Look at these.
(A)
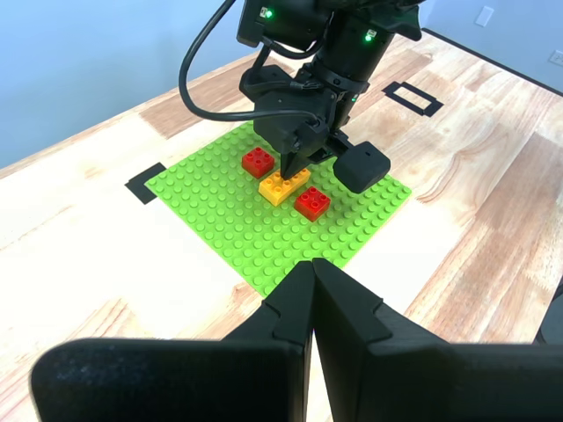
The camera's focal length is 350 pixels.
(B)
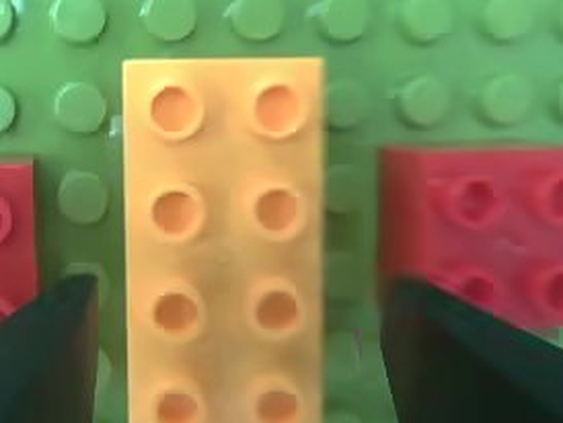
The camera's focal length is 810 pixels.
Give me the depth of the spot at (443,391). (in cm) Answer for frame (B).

Around 9.1cm.

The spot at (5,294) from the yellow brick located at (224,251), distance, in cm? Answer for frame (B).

Around 3.5cm.

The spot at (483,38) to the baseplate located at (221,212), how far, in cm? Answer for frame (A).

Around 279.2cm.

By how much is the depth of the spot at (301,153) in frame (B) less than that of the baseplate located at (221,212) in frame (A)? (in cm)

29.3cm.

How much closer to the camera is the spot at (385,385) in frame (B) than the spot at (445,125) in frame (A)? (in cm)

40.7cm.

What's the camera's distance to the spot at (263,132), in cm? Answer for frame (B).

Around 12.4cm.

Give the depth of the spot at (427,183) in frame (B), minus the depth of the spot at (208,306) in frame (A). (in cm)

-21.3cm.

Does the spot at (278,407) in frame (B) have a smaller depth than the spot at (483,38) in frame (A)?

Yes.

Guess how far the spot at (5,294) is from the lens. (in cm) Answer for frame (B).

Around 12.3cm.

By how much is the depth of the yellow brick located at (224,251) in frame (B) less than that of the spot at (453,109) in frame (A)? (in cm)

47.6cm.

